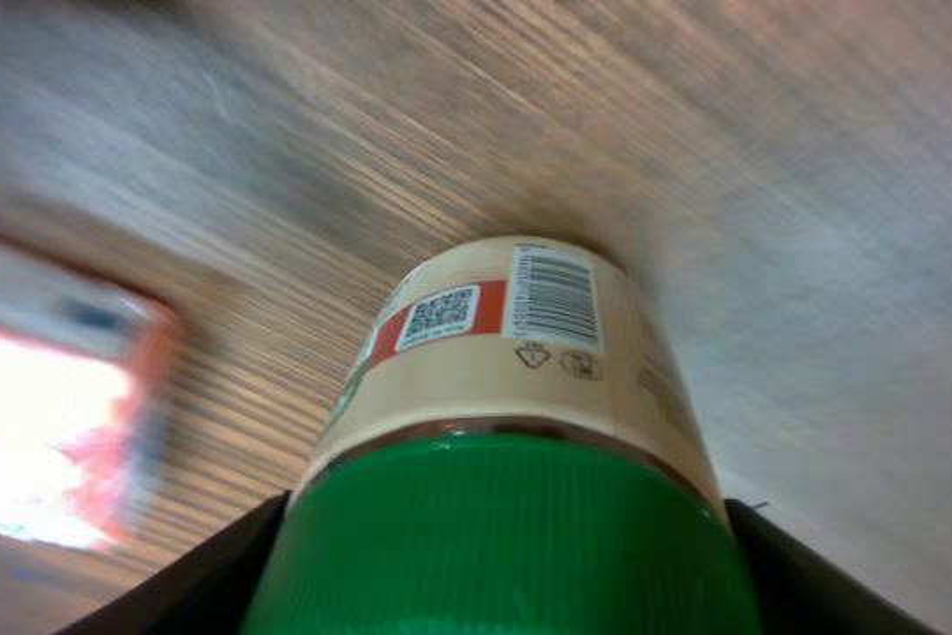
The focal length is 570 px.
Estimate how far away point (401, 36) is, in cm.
10.6
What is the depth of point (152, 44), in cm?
10.7
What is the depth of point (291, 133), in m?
0.116
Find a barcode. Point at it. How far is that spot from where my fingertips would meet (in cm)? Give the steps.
Where the fingertips would meet: at (506, 525), depth ≈ 9.5 cm
Barcode: at (550, 307), depth ≈ 9.4 cm
Forward = object depth - fingertip depth = 9.4 - 9.5 = -0.1 cm
Right of the fingertips ≈ 0.7 cm
Down from the fingertips ≈ -3.6 cm
Straight-line distance = sqrt(forward^2 + right^2 + down^2) = sqrt((-0.1)^2 + 0.7^2 + (-3.6)^2) = 3.7 cm
